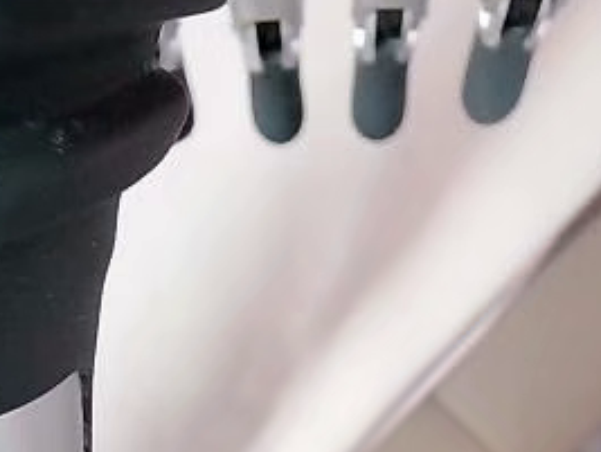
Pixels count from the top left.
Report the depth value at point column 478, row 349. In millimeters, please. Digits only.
382
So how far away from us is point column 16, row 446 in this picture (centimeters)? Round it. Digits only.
6
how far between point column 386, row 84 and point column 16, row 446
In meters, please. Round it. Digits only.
0.14
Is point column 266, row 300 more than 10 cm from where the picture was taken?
yep
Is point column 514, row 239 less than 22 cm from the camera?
nope
